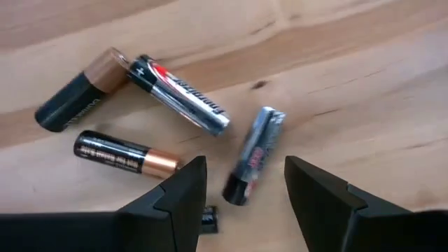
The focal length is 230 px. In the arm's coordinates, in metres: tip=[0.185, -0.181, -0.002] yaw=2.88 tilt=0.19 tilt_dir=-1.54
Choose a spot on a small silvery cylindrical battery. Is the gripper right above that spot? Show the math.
Small silvery cylindrical battery: at (253, 154)
Going straight down, the gripper lands at: (247, 160)
Gap right in the image ≈ 0.003 m
Gap up in the image ≈ 0.003 m
Image right, in the arm's axes = (cos(yaw), sin(yaw)) = (cos(2.88), sin(2.88)) = (-0.966, 0.259)
Image up, in the arm's axes = (-sin(yaw), cos(yaw)) = (-0.259, -0.966)
Move = gap right × image right + gap up × image up = 0.003 × (-0.966, 0.259) + 0.003 × (-0.259, -0.966) = (-0.004, -0.002) m
Target = tip + move = (0.185, -0.181) + (-0.004, -0.002) = (0.181, -0.183) m
Length of the move = √((-0.004)² + (-0.002)²) = 0.004 m
Lined up (within 0.02 m)? 0.004 < 0.02, so yes
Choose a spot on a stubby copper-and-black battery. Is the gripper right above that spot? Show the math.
Stubby copper-and-black battery: at (82, 89)
Going straight down, the gripper lands at: (247, 160)
Gap right in the image ≈ -0.077 m
Gap up in the image ≈ 0.036 m
Image right, in the arm's axes = (cos(yaw), sin(yaw)) = (cos(2.88), sin(2.88)) = (-0.966, 0.259)
Image up, in the arm's axes = (-sin(yaw), cos(yaw)) = (-0.259, -0.966)
Move = gap right × image right + gap up × image up = -0.077 × (-0.966, 0.259) + 0.036 × (-0.259, -0.966) = (0.065, -0.055) m
Target = tip + move = (0.185, -0.181) + (0.065, -0.055) = (0.250, -0.236) m
Length of the move = √(0.065² + (-0.055)²) = 0.085 m
Lined up (within 0.02 m)? 0.085 ≥ 0.02, so no
